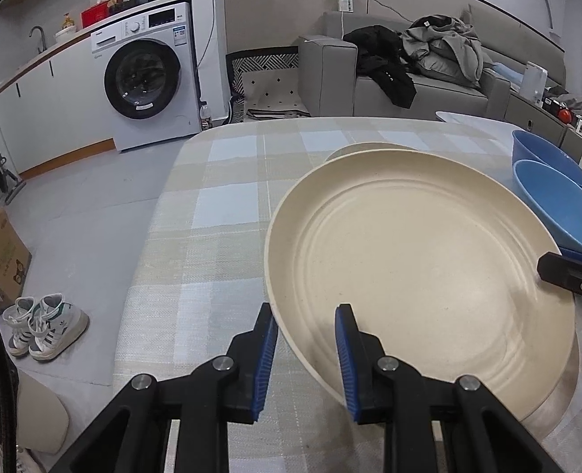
Which one is deeper in the image, the point at (235,447) or the point at (436,37)? the point at (436,37)
Between the point at (235,447) and the point at (250,84), what's the distance? roughly 2.98 m
Is the point at (135,164) more remote from the camera than the point at (349,294)? yes
